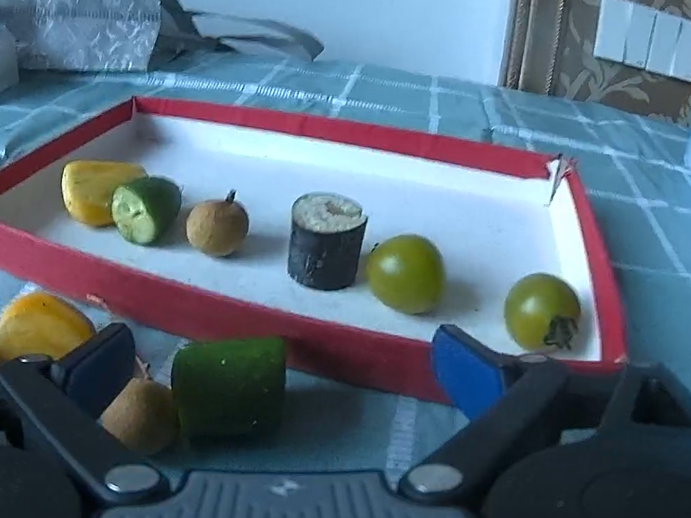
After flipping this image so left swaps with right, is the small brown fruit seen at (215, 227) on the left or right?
Right
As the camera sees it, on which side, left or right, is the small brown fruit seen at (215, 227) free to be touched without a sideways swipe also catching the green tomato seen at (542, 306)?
Left
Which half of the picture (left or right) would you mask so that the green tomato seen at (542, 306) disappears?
Right
